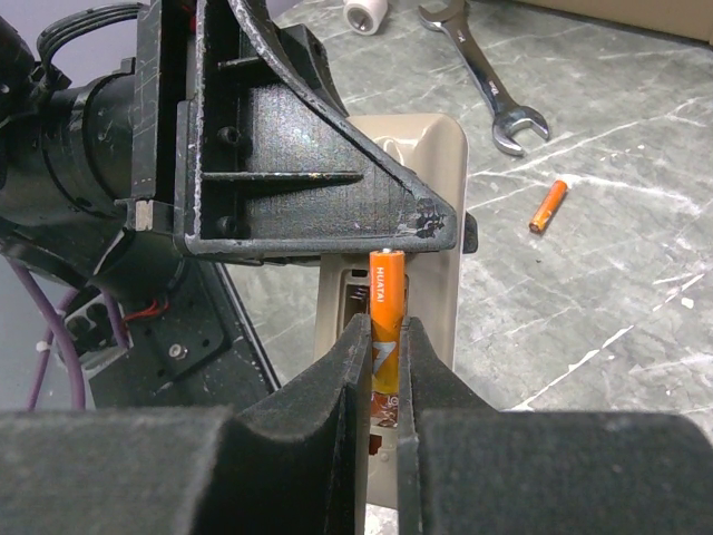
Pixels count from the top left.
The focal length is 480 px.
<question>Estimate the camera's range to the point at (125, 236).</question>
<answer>About 14.2 in</answer>
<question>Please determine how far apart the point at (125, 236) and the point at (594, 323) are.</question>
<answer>About 13.0 in</answer>
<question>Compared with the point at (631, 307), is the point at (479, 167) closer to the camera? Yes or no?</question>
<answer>No</answer>
